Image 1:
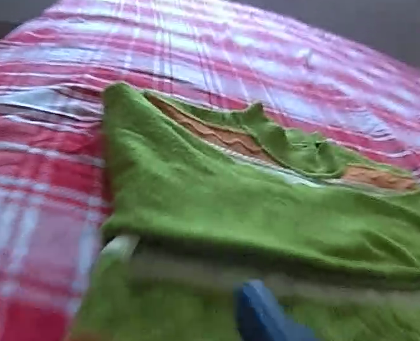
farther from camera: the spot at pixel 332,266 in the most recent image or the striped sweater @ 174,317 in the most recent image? The spot at pixel 332,266 in the most recent image is the farther one.
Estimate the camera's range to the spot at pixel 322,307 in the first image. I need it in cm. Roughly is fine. It's roughly 24 cm from the lens.
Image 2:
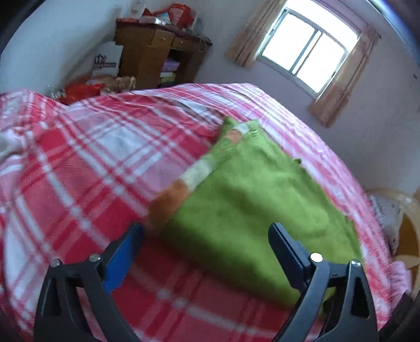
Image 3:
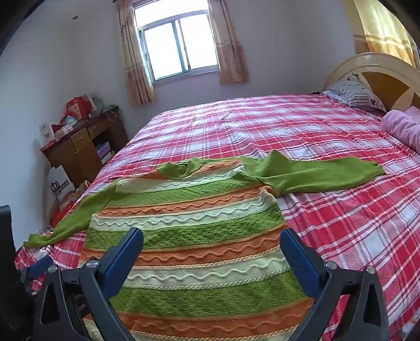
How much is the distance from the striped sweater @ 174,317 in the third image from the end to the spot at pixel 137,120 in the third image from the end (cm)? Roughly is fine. It comes to 16 cm.
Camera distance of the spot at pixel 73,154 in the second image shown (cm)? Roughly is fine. About 11 cm.
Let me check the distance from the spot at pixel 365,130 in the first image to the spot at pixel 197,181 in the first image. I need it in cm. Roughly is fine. Somewhere around 40 cm.
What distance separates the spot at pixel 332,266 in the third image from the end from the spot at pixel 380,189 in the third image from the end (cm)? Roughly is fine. Best guess: 20 cm.
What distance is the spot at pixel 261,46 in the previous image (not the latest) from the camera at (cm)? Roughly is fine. 138 cm, roughly.
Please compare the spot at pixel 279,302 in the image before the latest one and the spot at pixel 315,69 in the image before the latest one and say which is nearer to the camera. Looks like the spot at pixel 279,302 in the image before the latest one.
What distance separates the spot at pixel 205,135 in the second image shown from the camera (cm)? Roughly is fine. Close to 21 cm.
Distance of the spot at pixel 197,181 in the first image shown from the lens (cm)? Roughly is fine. About 29 cm from the camera.
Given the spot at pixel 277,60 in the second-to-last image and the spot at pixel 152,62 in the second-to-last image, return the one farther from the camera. The spot at pixel 277,60 in the second-to-last image is further away.
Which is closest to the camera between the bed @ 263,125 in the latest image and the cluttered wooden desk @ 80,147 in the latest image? The bed is in front.
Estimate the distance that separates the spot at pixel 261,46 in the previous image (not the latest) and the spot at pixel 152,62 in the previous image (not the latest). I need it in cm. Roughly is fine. Somewhere around 132 cm.
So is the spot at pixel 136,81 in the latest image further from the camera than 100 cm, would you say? yes
